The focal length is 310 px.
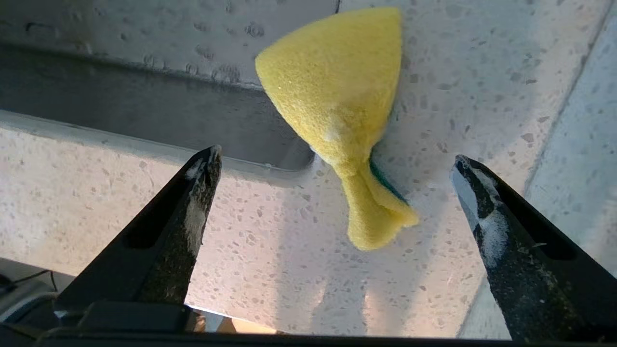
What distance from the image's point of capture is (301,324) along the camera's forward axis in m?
0.194

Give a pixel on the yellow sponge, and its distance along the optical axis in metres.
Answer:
[337,81], 0.121 metres

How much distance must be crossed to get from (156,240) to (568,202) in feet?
0.473

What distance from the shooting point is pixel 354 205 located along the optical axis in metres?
0.132

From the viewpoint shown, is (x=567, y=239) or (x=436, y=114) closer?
(x=567, y=239)

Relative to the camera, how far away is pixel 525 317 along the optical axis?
0.077 metres

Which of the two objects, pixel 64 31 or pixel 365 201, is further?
pixel 64 31

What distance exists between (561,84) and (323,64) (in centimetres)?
10.0

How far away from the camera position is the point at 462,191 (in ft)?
0.365

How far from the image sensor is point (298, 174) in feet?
0.543

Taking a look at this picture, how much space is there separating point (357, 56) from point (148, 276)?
0.100 m

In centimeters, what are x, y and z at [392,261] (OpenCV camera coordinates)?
(4.5, 4.8, 17.0)

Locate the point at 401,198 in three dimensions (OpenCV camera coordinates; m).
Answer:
(0.044, 0.012, 0.148)

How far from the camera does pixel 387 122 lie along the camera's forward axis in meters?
0.145

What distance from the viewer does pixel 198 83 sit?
0.360 m

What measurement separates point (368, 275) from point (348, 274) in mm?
12

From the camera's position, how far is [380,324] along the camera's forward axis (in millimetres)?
185

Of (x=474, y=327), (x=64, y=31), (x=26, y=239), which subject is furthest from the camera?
(x=64, y=31)
